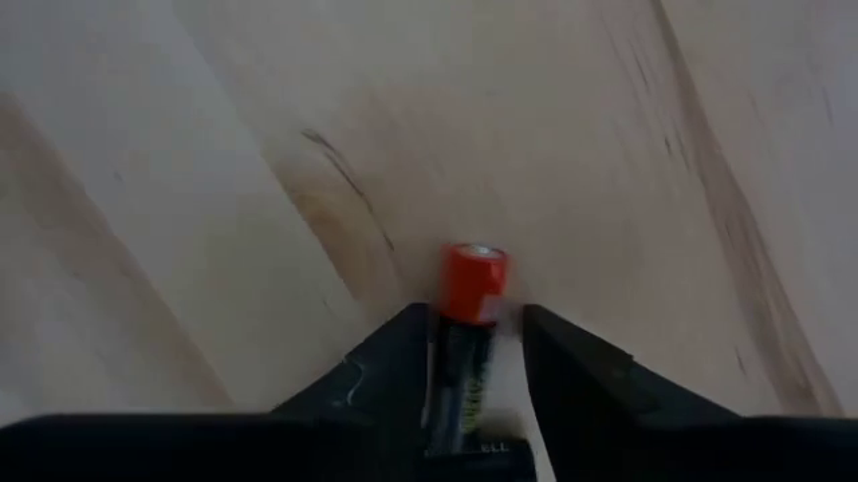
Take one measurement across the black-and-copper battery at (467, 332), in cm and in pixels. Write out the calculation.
True size ≈ 5.2 cm
Edges: (454, 453), (477, 245)
Size in the image = sqrt((477 - 454)^2 + (453 - 245)^2) = 209 px
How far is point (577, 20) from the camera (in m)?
0.092
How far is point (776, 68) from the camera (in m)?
0.095
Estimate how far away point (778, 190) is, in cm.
10.1
